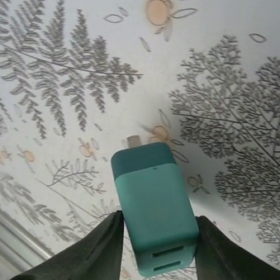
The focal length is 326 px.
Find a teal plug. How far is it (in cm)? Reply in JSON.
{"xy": [148, 189], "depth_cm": 12.9}
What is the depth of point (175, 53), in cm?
13.2
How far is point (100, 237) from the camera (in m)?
0.110
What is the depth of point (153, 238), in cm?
12.4
